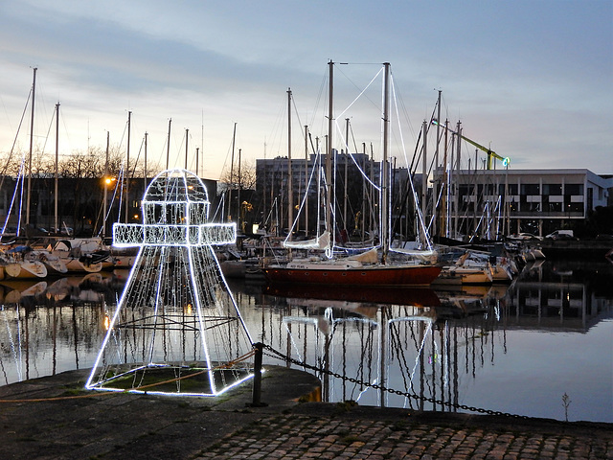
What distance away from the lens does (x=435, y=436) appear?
36.8 ft

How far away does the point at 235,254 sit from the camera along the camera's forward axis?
6134 cm

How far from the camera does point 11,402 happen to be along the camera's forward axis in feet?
44.3

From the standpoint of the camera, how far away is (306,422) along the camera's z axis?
12102 millimetres

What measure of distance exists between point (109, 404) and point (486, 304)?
28312 millimetres

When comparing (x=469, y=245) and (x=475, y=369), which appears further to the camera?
(x=469, y=245)

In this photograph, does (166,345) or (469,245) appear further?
(469,245)

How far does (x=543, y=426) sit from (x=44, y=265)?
44.1 meters

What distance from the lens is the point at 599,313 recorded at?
1419 inches

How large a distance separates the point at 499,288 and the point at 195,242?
36652mm

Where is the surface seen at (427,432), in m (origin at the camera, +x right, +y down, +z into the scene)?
(1.82, 3.04, 11.43)

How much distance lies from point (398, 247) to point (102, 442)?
4573 cm

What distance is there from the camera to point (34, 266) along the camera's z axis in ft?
162

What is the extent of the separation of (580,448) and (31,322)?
75.1 feet

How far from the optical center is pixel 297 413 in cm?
1264

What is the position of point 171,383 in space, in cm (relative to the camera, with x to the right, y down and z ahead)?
(-267, 305, 1515)

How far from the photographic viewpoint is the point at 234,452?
10.5 meters

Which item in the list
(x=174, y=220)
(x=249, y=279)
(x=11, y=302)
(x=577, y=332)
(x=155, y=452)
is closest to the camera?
(x=155, y=452)

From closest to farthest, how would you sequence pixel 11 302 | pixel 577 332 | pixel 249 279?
pixel 577 332 → pixel 11 302 → pixel 249 279

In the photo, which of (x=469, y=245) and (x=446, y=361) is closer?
(x=446, y=361)

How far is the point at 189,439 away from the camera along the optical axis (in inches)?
441

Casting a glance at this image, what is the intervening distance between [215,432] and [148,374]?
498 centimetres

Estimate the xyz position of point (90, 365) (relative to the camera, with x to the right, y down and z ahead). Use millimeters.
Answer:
(-5476, 3436, 19328)
